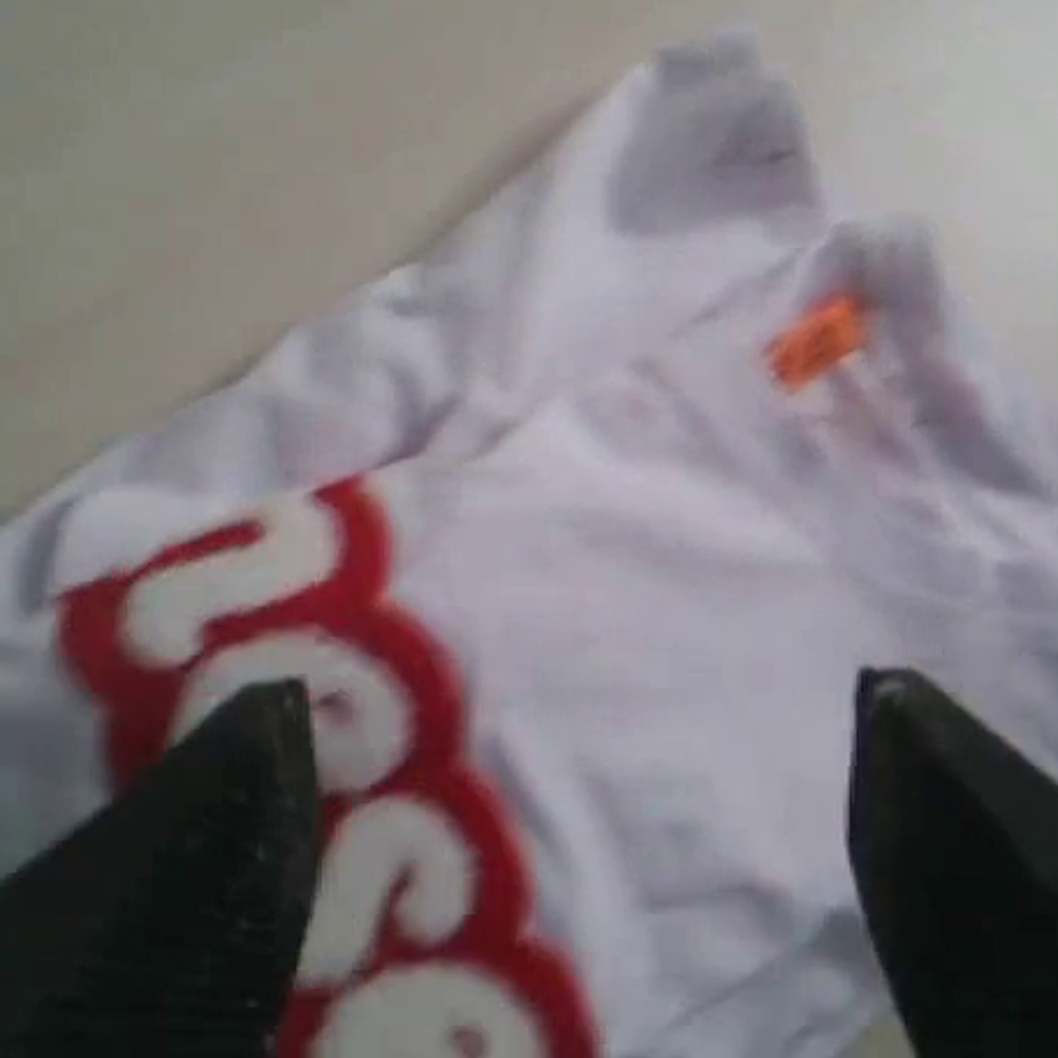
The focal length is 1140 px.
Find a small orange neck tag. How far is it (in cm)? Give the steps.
Location: (829, 332)
Opposite edges: (801, 317), (835, 364)
Size in pixels = sqrt((835 - 801)^2 + (364 - 317)^2) = 58 px
Actual size: about 1.8 cm
Distance from the camera = focal length * actual size / size in pixels = 1140 * 1.8 / 58 = 35.4 cm
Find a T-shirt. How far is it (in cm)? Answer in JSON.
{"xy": [582, 644], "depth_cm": 28.0}
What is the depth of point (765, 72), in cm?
36.5
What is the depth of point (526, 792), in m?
0.27
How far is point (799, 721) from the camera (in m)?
0.31
